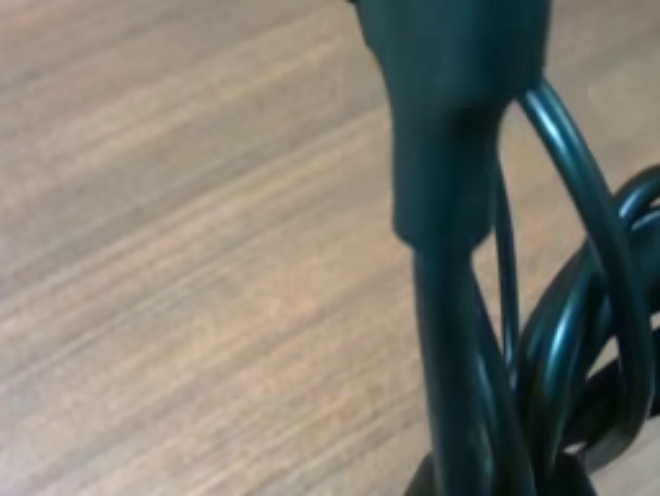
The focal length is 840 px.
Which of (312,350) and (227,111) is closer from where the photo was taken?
(312,350)

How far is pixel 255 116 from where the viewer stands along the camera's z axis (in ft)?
1.59

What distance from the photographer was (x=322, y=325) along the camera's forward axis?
0.41 meters

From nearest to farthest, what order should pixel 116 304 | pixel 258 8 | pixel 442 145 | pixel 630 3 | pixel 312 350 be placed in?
pixel 442 145, pixel 312 350, pixel 116 304, pixel 630 3, pixel 258 8

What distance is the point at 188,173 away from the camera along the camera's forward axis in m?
0.47

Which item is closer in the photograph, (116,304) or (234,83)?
(116,304)

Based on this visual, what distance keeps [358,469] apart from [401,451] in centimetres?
2.0

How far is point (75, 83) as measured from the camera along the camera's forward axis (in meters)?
0.52

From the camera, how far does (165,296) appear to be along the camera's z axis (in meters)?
0.43

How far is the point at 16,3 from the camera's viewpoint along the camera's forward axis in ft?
1.88

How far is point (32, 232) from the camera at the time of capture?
1.530ft

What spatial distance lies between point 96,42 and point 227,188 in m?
0.15

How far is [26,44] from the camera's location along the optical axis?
0.55m

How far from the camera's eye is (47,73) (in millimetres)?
531

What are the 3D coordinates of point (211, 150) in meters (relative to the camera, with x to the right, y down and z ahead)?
(-0.062, -0.054, 0.478)

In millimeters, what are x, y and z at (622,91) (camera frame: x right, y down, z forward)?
(167, -90, 453)

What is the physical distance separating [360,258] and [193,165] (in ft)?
0.37

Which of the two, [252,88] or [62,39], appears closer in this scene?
[252,88]

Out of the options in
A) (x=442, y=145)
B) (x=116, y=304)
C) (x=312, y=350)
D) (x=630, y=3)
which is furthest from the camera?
(x=630, y=3)

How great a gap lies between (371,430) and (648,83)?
0.25 meters

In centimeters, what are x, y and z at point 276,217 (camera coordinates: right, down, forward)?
(-2.6, -1.6, 44.6)

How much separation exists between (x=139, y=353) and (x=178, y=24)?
0.738 feet

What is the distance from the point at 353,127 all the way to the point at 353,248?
0.265 ft
